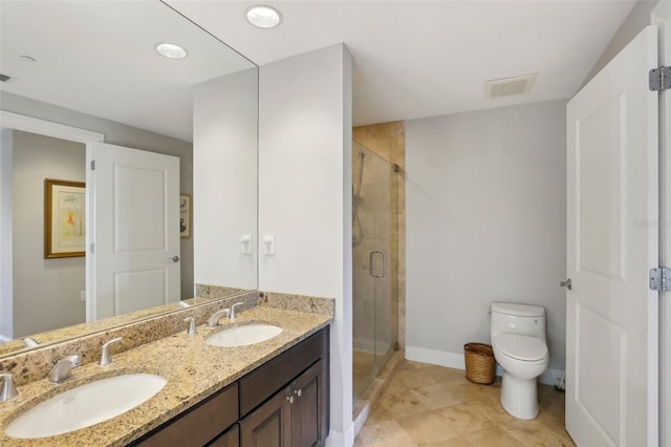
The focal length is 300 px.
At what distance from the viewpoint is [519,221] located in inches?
106

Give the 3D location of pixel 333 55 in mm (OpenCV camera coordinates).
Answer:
(-9, -975, 1739)

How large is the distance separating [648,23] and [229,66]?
2140 mm

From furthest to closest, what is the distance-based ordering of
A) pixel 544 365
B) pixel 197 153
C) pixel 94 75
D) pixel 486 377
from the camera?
pixel 486 377 > pixel 544 365 > pixel 197 153 > pixel 94 75

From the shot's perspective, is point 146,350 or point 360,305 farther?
point 360,305

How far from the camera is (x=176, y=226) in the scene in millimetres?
1612

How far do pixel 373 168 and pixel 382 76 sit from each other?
0.75 m

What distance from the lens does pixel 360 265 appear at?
91.1 inches

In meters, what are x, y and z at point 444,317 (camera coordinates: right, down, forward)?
(1.06, 0.91, 2.92)

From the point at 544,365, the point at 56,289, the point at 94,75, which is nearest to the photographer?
the point at 56,289

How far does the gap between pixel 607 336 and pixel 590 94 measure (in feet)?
4.25

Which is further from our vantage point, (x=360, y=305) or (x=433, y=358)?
(x=433, y=358)

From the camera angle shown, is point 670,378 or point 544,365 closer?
point 670,378

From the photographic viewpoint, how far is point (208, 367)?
112cm

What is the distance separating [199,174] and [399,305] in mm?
2290

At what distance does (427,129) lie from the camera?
298cm

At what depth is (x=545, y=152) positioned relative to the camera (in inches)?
102

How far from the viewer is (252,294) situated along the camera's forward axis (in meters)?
1.92

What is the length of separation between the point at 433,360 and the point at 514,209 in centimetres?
163

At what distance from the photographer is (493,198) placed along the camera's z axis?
2768 millimetres

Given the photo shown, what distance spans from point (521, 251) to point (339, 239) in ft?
6.25

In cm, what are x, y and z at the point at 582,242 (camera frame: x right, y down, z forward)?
(144, 11, 175)

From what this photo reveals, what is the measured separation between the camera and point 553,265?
8.47ft
